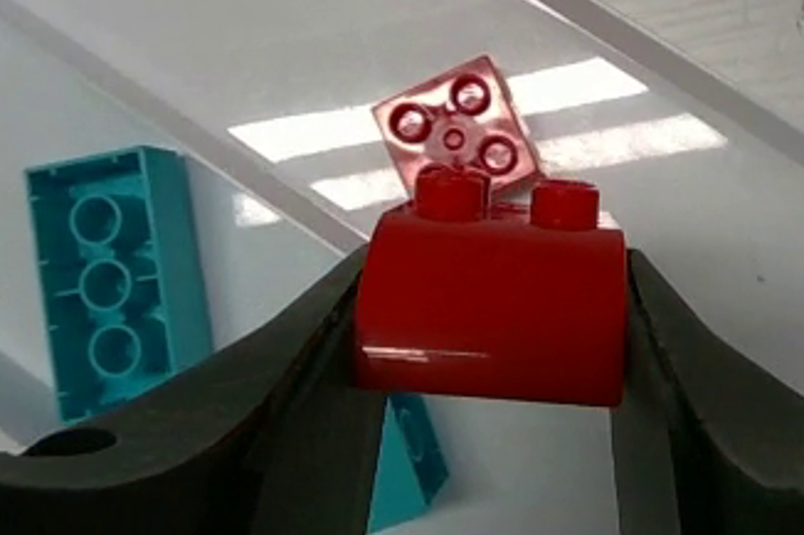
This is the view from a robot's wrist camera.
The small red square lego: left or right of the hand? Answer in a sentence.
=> To line up with the small red square lego, the gripper must shift left.
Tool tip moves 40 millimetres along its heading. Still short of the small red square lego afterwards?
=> Yes.
